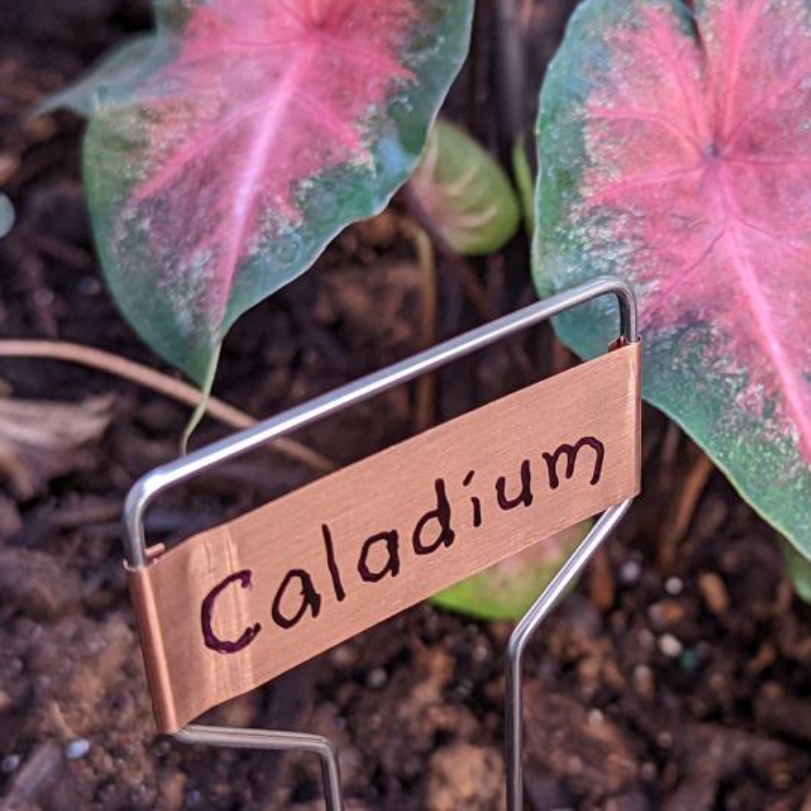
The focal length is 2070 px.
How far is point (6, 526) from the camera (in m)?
0.46
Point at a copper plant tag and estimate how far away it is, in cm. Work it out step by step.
Position in the image: (386, 535)
Opposite edges: (147, 657), (639, 404)
Size in the image = √((639 − 147)² + (657 − 404)²) = 553 px
True size ≈ 8.1 cm
Distance = focal length × true size / size in the image = 2070 × 8.1 / 553 = 30.3 cm
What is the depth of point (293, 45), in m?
0.37
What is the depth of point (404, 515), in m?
0.30
